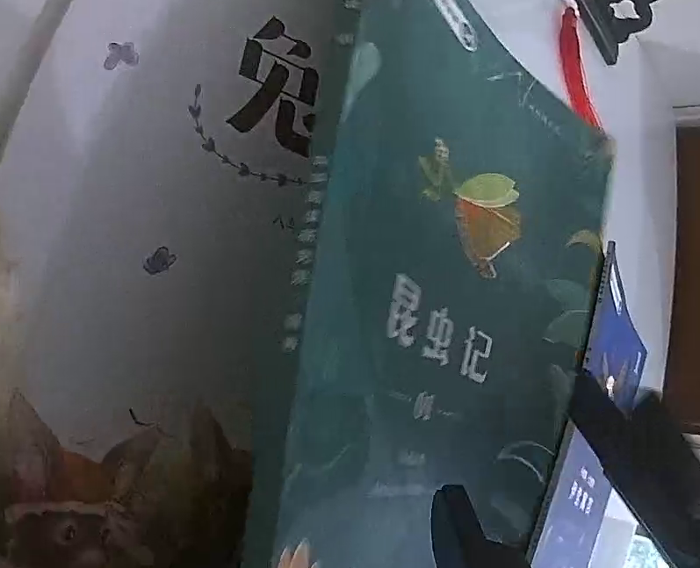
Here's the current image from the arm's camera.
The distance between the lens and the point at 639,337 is 398 mm.
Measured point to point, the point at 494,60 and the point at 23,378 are 178 mm apart.
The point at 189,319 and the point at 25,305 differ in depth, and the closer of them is the point at 25,305.
